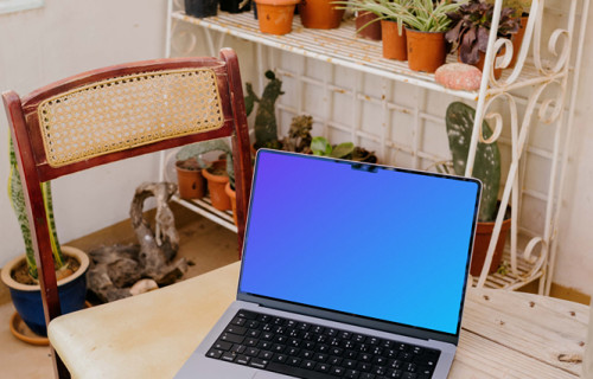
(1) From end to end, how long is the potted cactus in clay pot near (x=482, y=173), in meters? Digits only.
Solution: 0.37
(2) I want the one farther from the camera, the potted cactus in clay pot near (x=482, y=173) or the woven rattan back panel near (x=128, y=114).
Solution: potted cactus in clay pot
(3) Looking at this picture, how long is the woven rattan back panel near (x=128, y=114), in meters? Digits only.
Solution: 0.30
